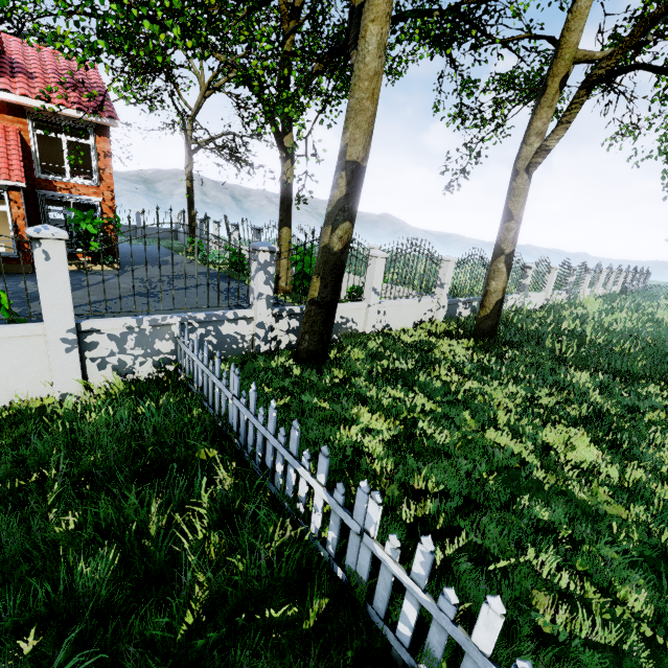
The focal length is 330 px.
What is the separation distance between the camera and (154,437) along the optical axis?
415 centimetres

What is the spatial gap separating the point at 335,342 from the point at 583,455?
5093 mm

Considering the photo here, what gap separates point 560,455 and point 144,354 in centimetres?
670

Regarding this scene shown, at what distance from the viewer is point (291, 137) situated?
1331 cm

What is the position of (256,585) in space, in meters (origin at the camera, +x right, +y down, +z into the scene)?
(-0.63, 2.05, 2.72)

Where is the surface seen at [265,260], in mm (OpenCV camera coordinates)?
(-1359, -1442, 6603)

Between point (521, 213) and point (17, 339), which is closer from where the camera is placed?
point (17, 339)

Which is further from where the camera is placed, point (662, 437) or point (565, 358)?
point (565, 358)

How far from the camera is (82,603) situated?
2.51 m

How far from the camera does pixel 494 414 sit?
19.9 ft

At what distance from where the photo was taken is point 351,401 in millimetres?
5427

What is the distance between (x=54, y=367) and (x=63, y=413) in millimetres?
739

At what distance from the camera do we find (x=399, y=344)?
28.1 ft

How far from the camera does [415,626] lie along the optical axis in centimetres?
241

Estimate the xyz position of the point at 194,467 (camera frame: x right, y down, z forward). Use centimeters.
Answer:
(-166, 160, 401)

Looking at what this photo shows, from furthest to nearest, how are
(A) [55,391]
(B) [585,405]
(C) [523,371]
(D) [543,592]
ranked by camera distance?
(C) [523,371] > (B) [585,405] > (A) [55,391] > (D) [543,592]

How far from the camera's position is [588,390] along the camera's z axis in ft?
23.1

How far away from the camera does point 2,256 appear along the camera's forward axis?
1244cm

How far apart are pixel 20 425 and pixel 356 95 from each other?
276 inches

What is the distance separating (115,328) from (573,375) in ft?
30.1

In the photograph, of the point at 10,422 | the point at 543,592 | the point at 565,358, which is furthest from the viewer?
the point at 565,358

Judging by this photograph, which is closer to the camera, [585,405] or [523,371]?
[585,405]

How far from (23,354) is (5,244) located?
13.5m
